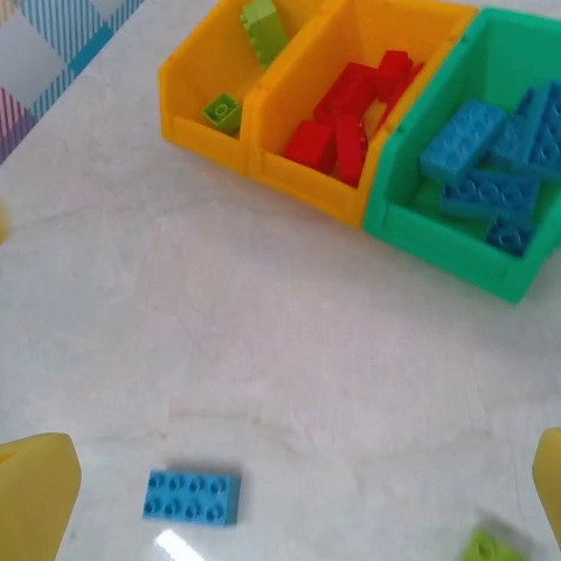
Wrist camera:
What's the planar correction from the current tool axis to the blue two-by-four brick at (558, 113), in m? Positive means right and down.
0.177, -0.038
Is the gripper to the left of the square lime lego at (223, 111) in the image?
no
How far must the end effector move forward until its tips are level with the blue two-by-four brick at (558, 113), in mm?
266
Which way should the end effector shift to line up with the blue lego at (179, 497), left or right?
left
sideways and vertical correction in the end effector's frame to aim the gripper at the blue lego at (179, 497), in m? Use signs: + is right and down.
-0.084, 0.200
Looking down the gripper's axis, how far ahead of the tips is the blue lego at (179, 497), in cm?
14.9
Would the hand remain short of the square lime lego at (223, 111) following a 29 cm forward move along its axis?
yes
